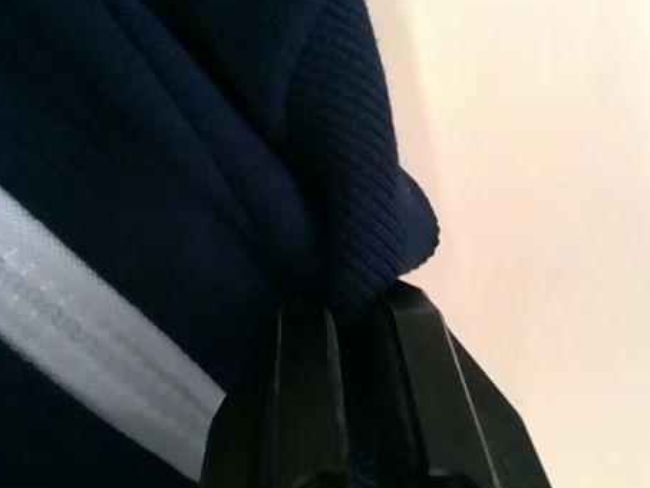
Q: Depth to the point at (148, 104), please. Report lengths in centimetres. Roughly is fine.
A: 8
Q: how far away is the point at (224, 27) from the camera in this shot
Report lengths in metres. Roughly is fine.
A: 0.08
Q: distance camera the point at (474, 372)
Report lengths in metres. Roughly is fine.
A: 0.07
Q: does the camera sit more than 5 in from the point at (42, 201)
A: No
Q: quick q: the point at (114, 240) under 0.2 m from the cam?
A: Yes
